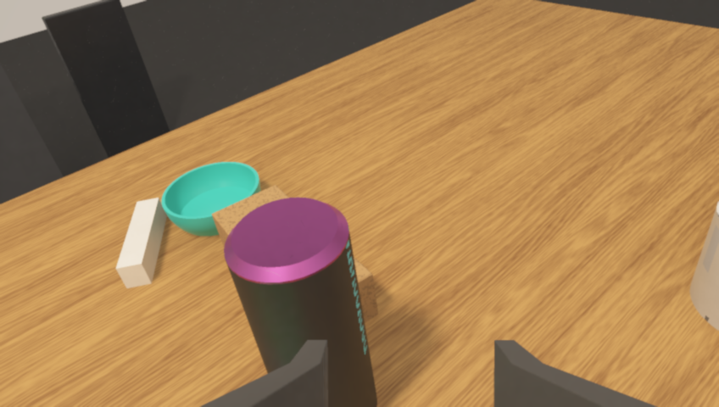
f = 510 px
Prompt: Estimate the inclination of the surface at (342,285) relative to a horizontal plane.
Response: Approximately 90 degrees

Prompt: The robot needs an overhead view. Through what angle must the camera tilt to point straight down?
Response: Approximately 53 degrees

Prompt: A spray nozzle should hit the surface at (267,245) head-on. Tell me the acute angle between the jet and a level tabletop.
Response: Approximately 90 degrees

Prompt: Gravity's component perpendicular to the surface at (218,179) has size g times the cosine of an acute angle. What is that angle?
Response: Approximately 70 degrees

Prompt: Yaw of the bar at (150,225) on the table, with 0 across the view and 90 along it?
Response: Approximately 80 degrees

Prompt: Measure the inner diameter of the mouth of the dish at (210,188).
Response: Approximately 0.08m

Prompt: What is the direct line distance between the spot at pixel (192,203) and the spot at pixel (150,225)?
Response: Approximately 0.06m

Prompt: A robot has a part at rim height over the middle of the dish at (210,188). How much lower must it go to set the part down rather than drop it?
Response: Approximately 0.02m

